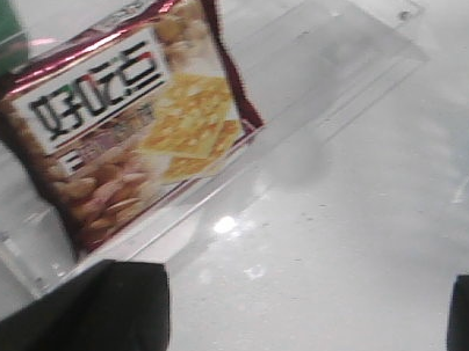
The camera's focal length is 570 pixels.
In reality, the red snack bag is 5.4 in wide.
